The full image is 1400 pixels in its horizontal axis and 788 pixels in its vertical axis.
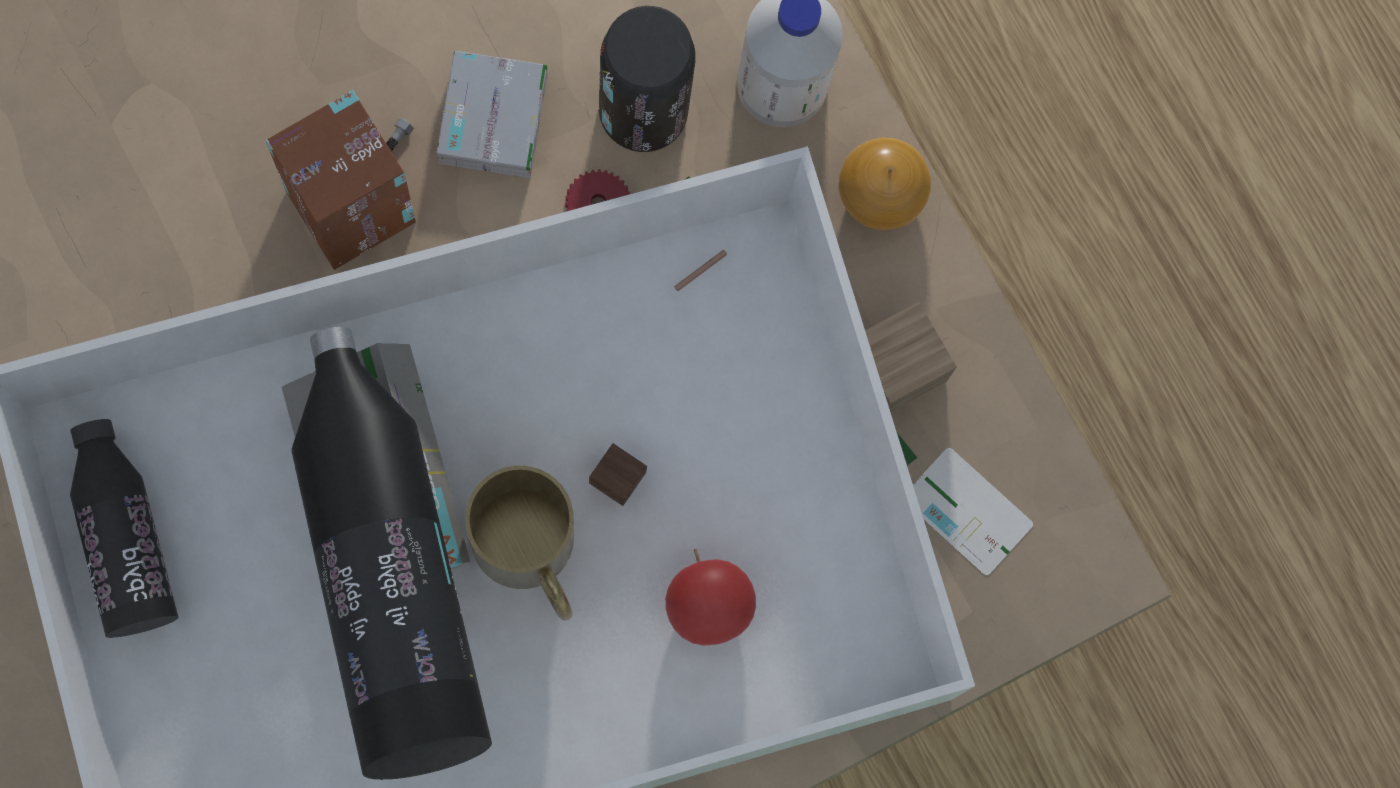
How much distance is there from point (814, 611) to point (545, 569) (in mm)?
213

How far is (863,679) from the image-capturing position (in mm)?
1937

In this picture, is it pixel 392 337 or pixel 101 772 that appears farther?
pixel 392 337

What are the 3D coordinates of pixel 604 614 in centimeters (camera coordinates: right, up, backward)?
(-7.0, -16.1, -193.8)

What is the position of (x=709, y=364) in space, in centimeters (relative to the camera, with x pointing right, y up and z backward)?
(0.7, 2.2, -197.8)

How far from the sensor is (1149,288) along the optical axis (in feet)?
8.845

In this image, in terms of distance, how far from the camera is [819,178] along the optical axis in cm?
201.3

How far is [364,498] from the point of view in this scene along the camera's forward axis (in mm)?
1777

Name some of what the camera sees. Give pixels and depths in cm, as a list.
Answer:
- card (969, 511): 196.7 cm
- box (342, 179): 185.5 cm

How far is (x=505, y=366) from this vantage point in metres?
1.970

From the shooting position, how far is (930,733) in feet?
8.524

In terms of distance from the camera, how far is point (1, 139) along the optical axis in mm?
1989

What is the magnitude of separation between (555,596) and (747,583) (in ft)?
0.462

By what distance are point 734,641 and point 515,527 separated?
0.181 meters

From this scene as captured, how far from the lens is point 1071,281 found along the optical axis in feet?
8.837

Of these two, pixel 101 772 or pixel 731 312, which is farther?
pixel 731 312

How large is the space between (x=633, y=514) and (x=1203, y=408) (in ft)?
2.999
